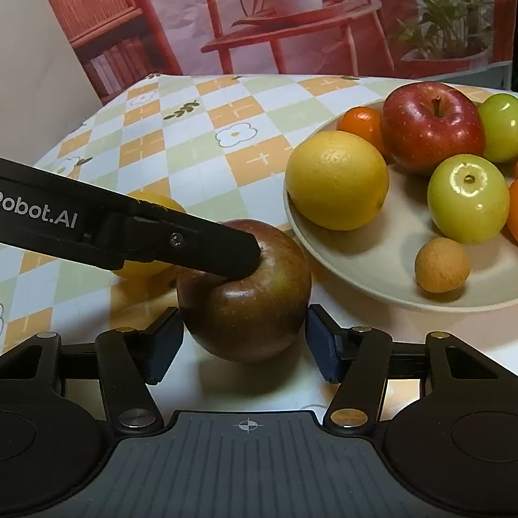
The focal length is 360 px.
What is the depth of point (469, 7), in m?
0.733
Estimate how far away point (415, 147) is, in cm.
18.8
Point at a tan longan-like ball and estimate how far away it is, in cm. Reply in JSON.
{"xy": [442, 265], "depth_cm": 15.0}
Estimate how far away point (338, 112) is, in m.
0.324
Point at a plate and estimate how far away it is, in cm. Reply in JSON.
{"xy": [381, 272], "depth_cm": 18.4}
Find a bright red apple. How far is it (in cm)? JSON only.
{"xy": [432, 128], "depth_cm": 18.0}
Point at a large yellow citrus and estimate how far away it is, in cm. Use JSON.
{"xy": [335, 181], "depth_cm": 18.3}
